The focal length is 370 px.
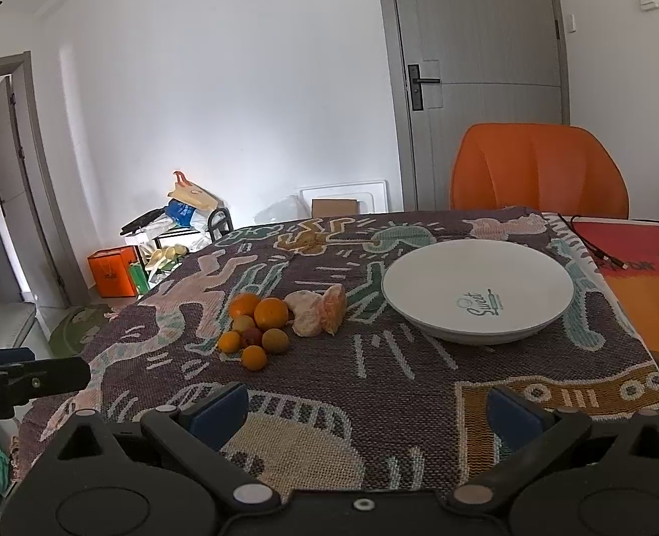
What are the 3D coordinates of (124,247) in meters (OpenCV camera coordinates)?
(-1.449, -0.169, 2.364)

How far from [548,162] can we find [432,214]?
434 mm

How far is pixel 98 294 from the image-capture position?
8.367 feet

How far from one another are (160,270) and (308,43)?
1.441 metres

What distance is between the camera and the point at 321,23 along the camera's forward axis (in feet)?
5.272

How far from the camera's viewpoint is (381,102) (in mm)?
1722

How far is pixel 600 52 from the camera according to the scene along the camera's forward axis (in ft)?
3.320

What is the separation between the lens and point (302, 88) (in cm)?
178.0

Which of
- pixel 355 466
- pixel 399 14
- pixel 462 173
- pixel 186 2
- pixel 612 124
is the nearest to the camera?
pixel 355 466

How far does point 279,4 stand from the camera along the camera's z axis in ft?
5.242

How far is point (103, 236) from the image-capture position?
2505 millimetres

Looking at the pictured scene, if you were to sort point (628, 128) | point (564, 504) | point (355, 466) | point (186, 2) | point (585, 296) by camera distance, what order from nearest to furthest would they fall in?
point (564, 504), point (355, 466), point (585, 296), point (628, 128), point (186, 2)

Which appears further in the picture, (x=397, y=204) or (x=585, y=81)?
(x=397, y=204)

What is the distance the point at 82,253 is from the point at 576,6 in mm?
3425

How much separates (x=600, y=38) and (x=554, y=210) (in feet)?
3.014

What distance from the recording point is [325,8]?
5.136 feet

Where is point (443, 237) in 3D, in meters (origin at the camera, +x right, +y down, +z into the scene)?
(0.179, -0.050, 0.572)

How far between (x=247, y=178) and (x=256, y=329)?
1.811 metres

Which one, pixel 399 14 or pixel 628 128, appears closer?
pixel 628 128

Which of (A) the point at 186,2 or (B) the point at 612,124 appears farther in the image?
(A) the point at 186,2

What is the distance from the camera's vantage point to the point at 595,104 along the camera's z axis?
1.173 metres

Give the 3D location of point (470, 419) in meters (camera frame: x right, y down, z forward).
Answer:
(0.105, 0.113, 0.252)

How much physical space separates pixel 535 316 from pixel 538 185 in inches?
26.48
